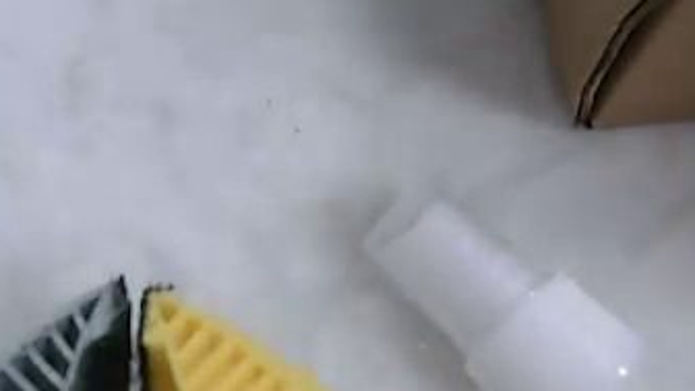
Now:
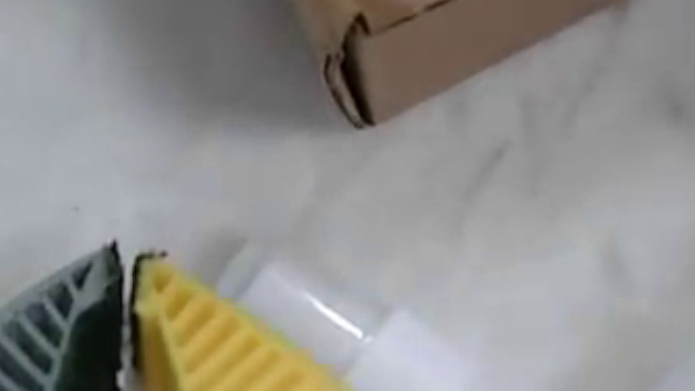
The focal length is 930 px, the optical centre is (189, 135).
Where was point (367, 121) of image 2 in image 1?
[588, 120]
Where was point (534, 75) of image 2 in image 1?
out of view
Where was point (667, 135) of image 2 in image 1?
out of view
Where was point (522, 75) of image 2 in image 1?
out of view
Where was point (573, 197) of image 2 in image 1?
out of view
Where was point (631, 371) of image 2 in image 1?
out of view
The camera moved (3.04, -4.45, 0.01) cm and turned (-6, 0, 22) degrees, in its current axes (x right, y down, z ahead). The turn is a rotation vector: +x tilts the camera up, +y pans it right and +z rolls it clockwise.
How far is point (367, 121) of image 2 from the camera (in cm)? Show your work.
Match in image 1: (588, 120)
Lens distortion: small
Corrected for the turn = (588, 120) rotated by (6, 0, -22) degrees = (540, -127)
Shift in y = -127 - 121 = -248 px
Pixels from centre = -127 - 135 = -262 px
Depth = (focal length * move down - pixels from centre * move ahead) / shift = (930 * (-4.45) - (-262) * 0.01) / (-248) = (-4138.5 - (-2.62)) / (-248) = -4135.88 / (-248) = 16.7 cm
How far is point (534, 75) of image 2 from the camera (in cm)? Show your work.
Match in image 1: out of view, so can't triangulate
Depth by eye: about 16.8 cm
